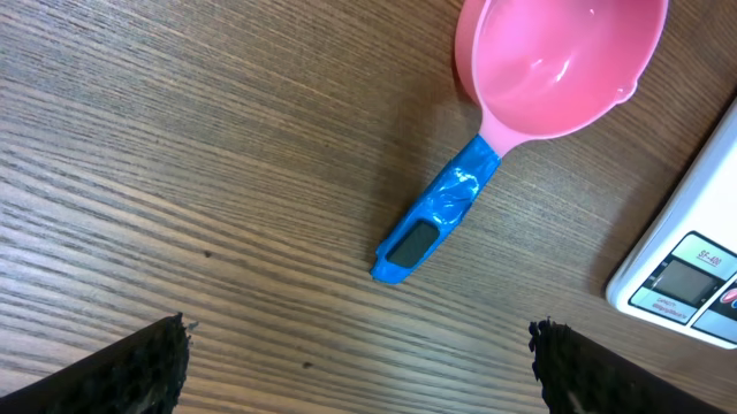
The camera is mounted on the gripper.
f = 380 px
fingertip distance (the pink scoop @ (554, 55)) (centimetres):
15
fingertip distance (the scale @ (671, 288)) (centimetres):
23
